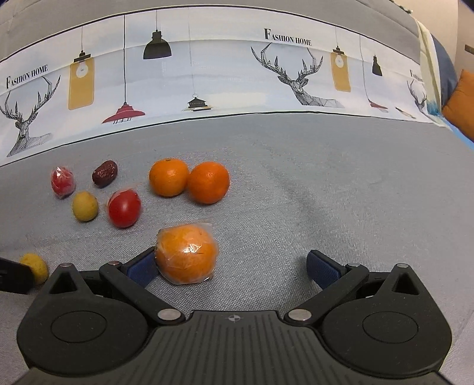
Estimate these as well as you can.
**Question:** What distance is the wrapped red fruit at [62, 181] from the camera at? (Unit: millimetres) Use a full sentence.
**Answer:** Seen from the camera, the wrapped red fruit at [62, 181] lies at a depth of 183 mm.

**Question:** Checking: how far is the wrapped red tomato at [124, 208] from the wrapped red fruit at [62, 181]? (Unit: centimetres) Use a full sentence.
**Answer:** The vector from the wrapped red tomato at [124, 208] to the wrapped red fruit at [62, 181] has a length of 10.3 cm.

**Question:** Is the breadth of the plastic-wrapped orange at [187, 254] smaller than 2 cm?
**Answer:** nope

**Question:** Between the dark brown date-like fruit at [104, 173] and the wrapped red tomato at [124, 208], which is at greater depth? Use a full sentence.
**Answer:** Given the dark brown date-like fruit at [104, 173] and the wrapped red tomato at [124, 208], the farther one from the lens is the dark brown date-like fruit.

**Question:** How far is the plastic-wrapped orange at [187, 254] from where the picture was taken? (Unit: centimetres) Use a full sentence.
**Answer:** The camera sees the plastic-wrapped orange at [187, 254] at a depth of 11.4 cm.

